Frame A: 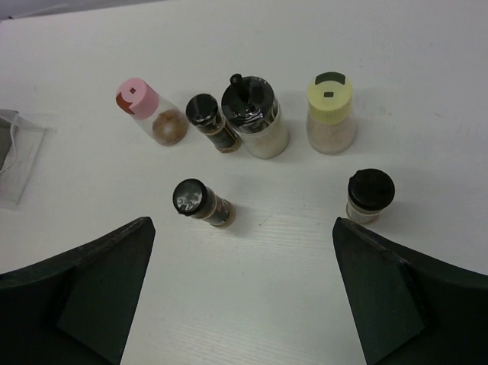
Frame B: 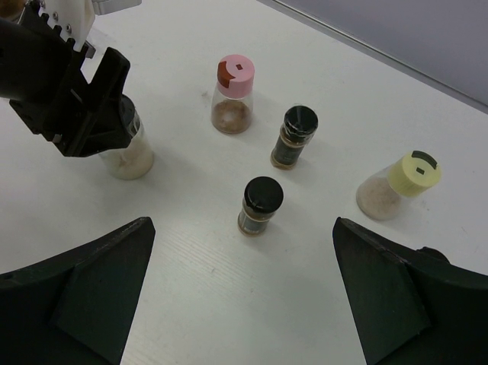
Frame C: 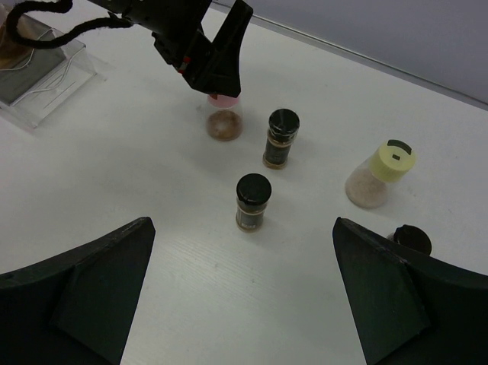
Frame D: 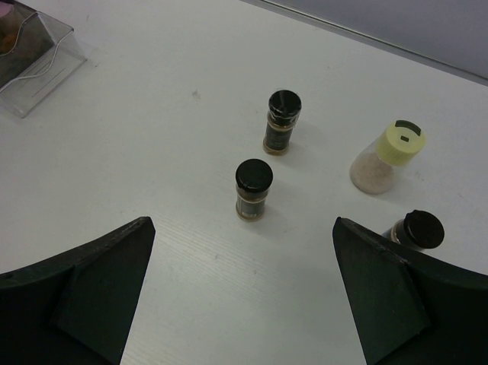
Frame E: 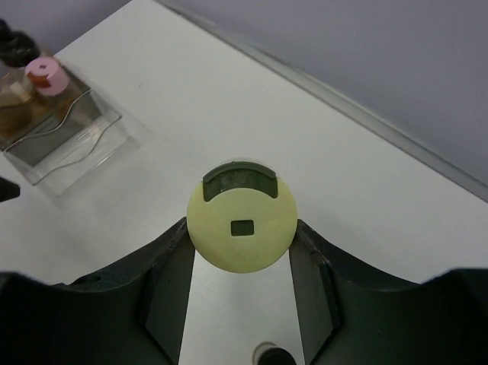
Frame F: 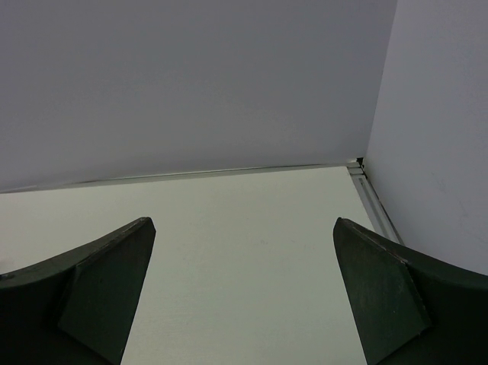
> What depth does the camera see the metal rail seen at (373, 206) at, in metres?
0.722 metres
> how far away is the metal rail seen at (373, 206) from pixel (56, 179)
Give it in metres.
0.888 metres
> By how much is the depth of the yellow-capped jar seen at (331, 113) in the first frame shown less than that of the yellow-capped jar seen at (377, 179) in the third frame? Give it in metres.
0.082 metres
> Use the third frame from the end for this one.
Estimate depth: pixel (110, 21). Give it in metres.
0.577 metres
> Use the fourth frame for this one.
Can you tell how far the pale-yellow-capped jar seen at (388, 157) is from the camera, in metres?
0.358 metres
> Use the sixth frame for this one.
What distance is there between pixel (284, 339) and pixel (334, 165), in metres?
0.504 metres
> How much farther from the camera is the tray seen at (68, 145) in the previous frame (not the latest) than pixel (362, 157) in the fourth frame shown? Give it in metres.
0.095 metres
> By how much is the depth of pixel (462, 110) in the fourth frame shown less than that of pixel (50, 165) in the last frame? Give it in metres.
0.352 metres
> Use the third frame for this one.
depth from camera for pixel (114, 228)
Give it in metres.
0.424 metres
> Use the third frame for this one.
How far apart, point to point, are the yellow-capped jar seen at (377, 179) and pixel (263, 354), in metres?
0.262 metres
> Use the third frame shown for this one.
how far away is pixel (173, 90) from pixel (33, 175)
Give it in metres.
0.267 metres
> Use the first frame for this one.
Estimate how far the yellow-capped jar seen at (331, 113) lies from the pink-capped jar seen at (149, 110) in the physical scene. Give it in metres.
0.234 metres
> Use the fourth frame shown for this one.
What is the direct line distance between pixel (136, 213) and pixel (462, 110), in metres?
0.548 metres
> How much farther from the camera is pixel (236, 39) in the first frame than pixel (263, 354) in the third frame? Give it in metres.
0.139 metres
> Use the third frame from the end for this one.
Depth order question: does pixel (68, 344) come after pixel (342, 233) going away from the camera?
no
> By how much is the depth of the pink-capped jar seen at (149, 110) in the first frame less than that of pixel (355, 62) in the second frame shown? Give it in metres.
0.146 metres
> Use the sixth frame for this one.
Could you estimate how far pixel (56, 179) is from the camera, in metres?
0.884 metres
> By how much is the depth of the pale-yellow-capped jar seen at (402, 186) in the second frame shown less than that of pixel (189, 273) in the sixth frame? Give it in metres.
0.261 metres
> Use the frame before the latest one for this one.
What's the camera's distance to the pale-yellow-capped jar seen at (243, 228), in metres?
0.128 metres
